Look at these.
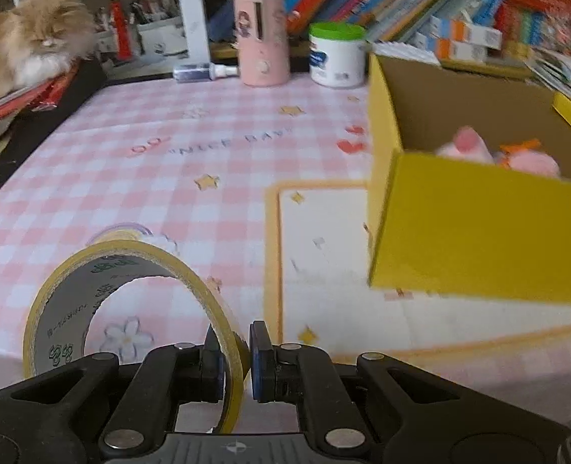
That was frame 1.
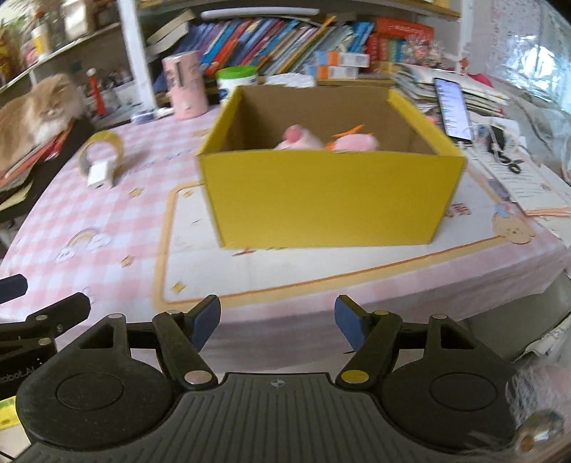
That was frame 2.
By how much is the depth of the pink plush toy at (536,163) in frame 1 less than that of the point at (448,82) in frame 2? 158 millimeters
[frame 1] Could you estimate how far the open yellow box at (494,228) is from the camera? around 229 millimeters
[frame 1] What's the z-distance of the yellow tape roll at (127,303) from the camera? around 274 millimeters
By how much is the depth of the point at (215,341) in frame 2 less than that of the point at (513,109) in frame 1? 118 millimeters
